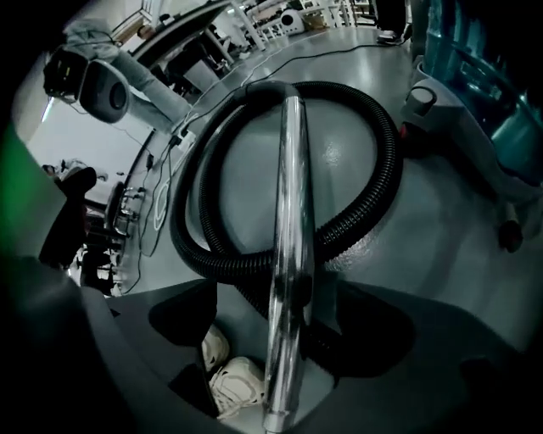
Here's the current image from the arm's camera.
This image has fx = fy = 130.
- What's the depth to the point at (173, 195)?
(A) 22.9 cm
(B) 12.2 cm
(C) 6.5 cm
(D) 43.0 cm
- (D)
- Work out whether the point at (213, 273) or the point at (223, 108) is the more distant one.
(A) the point at (213, 273)
(B) the point at (223, 108)
- (B)
- Estimate the camera's range to the point at (221, 249).
(A) 21.8 cm
(B) 42.1 cm
(C) 81.3 cm
- (A)
